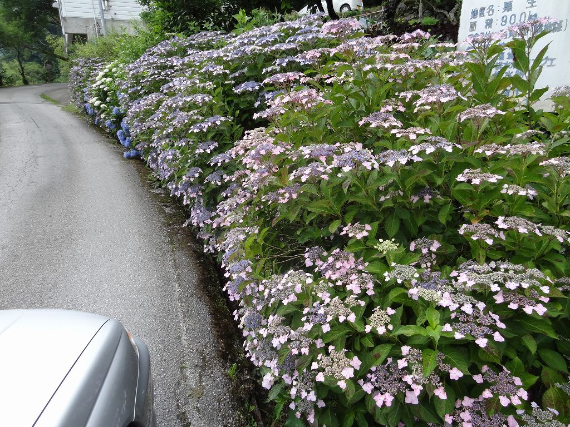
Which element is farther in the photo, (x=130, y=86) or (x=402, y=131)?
(x=130, y=86)

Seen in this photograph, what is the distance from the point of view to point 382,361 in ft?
5.16

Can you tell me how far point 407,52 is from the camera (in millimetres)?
3389

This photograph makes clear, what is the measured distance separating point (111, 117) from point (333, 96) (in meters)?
8.53

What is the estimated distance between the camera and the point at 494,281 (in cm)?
149

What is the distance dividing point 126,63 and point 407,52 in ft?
28.6

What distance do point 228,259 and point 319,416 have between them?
1284 mm

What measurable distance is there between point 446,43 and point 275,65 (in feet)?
5.87

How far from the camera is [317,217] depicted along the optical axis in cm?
244

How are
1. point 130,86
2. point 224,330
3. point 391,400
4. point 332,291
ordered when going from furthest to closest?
point 130,86 > point 224,330 > point 332,291 > point 391,400

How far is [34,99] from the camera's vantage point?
19.9 metres

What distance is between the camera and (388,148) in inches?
92.2

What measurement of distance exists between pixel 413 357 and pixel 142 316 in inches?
106

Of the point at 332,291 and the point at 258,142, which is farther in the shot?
the point at 258,142

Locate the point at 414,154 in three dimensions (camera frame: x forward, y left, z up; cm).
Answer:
(189, -69, 32)

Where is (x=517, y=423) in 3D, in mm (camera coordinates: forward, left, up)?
(1429, -936, -846)

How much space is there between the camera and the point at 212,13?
9094 mm

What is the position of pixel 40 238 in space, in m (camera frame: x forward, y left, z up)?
(4.85, 3.34, -0.35)

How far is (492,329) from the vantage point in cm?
149

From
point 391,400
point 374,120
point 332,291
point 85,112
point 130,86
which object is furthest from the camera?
point 85,112

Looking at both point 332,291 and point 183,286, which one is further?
point 183,286

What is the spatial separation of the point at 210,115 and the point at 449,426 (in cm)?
379

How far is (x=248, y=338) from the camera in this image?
2.57 meters
